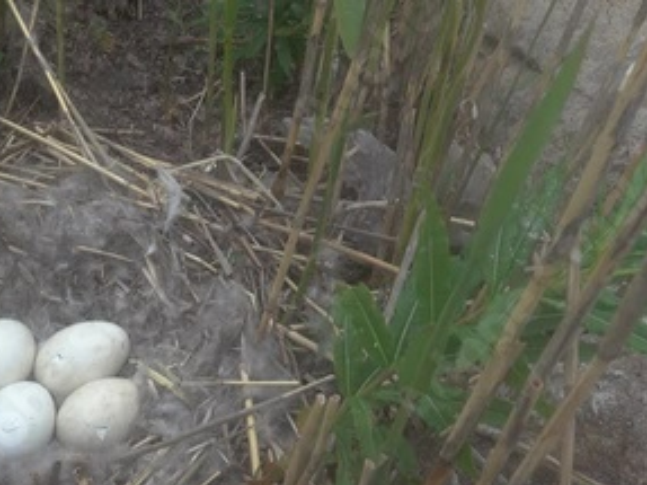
[INFO] true length of the white egg at x=80, y=357: 0.3 feet
[INFO] the broken reed stem at x=312, y=188 z-depth: 4.6 feet
[INFO] nearer of the white egg at x=80, y=357 and the green grass blade at x=519, y=165: the green grass blade
